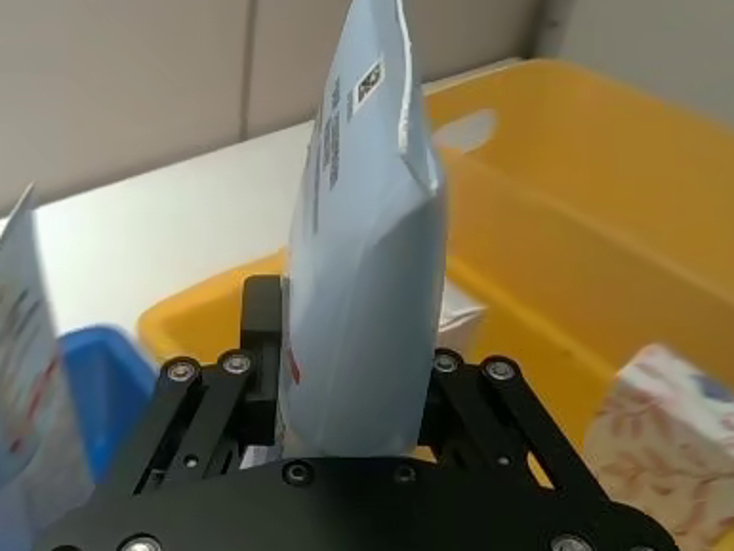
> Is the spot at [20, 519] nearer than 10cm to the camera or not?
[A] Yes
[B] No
B
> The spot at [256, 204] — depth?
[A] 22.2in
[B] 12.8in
A
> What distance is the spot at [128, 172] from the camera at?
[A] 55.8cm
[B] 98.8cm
A
